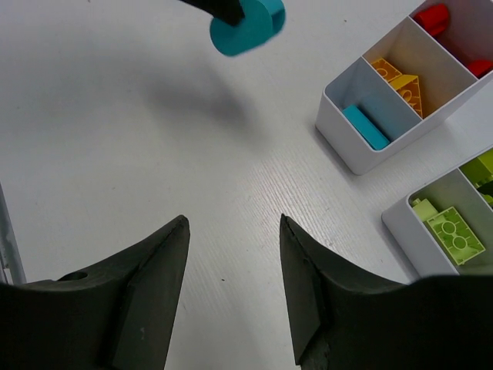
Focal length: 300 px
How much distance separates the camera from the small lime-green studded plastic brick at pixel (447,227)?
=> 29.0 cm.
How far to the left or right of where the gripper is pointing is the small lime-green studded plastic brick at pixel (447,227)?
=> Right 20.1 cm.
